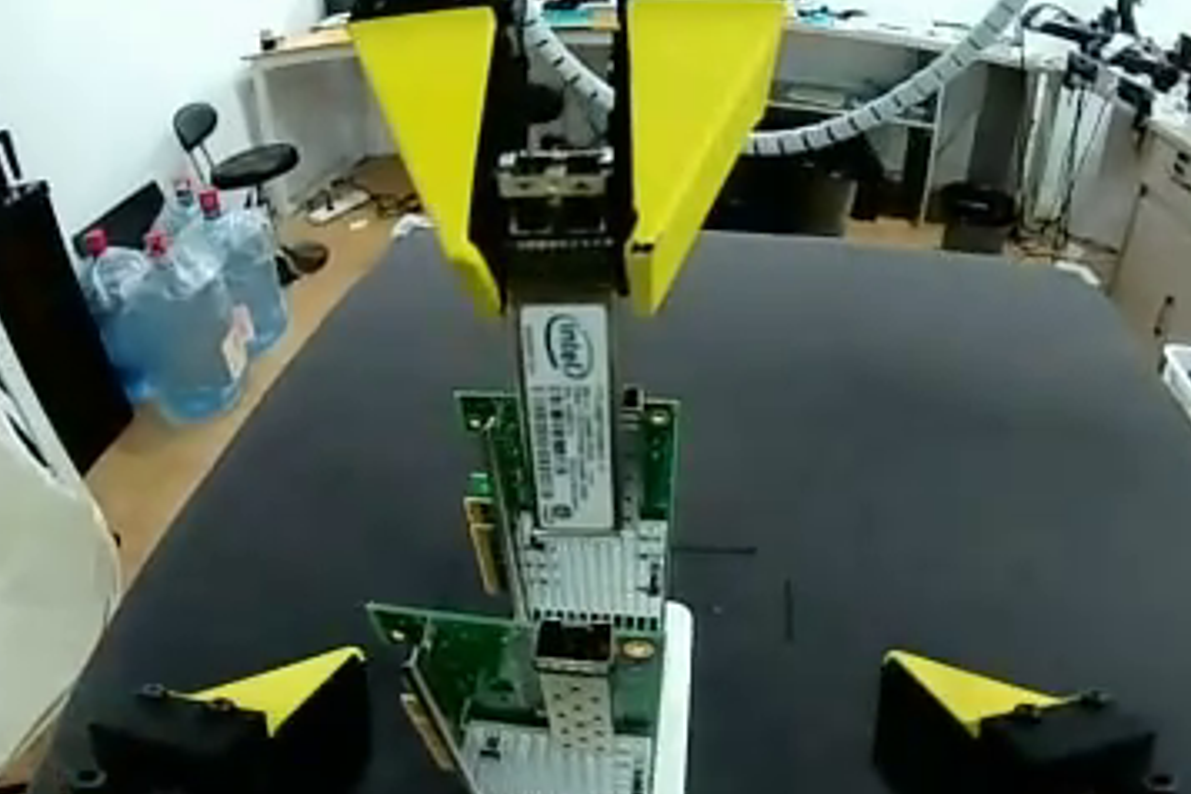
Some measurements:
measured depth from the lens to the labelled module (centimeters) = 11
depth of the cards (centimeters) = 16
